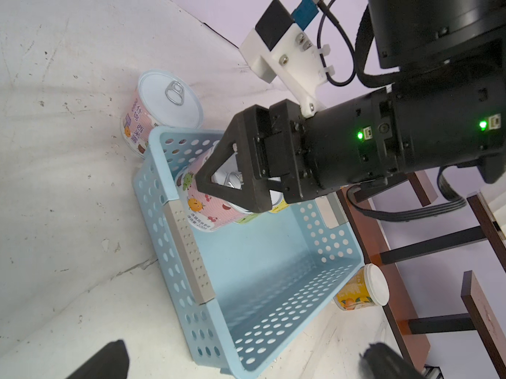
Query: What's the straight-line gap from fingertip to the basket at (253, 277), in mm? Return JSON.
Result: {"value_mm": 243}
